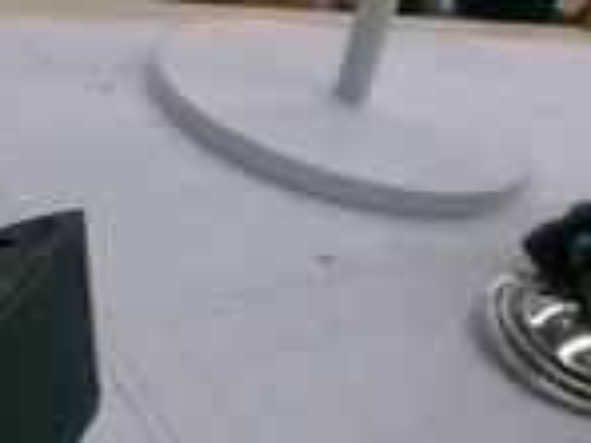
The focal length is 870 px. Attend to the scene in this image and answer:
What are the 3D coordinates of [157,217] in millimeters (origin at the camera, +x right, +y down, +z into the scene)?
(-53, -1, 336)

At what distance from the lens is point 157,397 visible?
0.252m

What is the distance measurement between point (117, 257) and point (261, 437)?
0.093 m

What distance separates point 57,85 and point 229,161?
9.5 cm

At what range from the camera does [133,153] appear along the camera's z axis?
0.375 metres

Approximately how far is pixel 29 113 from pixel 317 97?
148 mm

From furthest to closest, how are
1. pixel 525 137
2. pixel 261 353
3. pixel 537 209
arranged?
pixel 525 137 > pixel 537 209 > pixel 261 353

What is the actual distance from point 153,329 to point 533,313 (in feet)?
0.466

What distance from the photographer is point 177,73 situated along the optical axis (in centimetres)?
43.4

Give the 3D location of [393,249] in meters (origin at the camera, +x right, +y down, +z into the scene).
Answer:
(0.041, 0.012, 0.360)

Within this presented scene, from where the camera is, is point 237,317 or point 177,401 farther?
point 237,317

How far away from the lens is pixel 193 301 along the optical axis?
0.973 feet

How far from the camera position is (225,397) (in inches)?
10.19

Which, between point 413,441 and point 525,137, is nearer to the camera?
point 413,441

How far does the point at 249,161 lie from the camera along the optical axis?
38.8 cm

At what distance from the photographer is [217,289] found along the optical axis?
0.306 m

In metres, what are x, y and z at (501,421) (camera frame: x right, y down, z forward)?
(0.067, 0.065, 0.280)

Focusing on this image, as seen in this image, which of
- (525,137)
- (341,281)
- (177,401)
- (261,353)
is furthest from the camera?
(525,137)

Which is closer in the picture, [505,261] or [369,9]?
[505,261]

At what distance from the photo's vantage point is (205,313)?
29.2cm

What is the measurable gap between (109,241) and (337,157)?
12.3cm

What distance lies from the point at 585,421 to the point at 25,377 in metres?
0.251

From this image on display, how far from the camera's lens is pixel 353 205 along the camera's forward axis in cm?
38.4
